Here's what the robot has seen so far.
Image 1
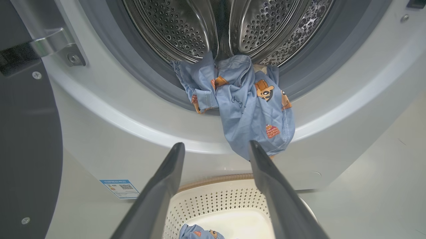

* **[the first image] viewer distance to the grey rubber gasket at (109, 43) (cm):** 18.2
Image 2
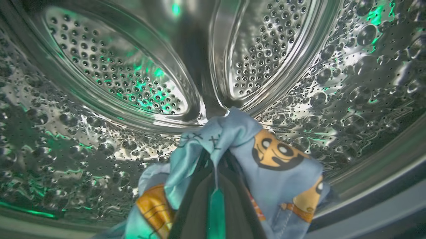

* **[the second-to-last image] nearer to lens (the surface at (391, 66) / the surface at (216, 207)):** surface at (391, 66)
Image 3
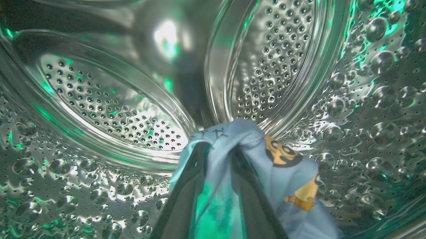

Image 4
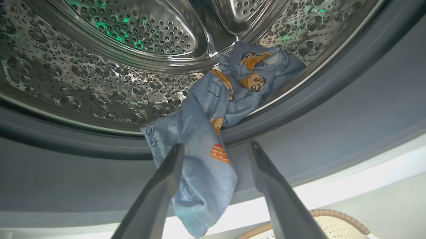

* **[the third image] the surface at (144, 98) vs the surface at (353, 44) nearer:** surface at (353, 44)
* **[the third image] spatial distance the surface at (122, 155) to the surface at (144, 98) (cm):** 12.9
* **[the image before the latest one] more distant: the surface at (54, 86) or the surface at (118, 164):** surface at (118, 164)
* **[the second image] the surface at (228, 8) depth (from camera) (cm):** 25.5
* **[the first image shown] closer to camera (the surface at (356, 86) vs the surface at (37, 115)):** surface at (37, 115)
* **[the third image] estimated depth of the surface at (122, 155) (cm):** 32.0
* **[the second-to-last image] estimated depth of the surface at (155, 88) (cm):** 27.6
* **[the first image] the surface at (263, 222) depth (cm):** 39.2
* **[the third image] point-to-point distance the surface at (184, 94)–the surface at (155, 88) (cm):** 4.9
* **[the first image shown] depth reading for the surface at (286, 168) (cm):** 36.2
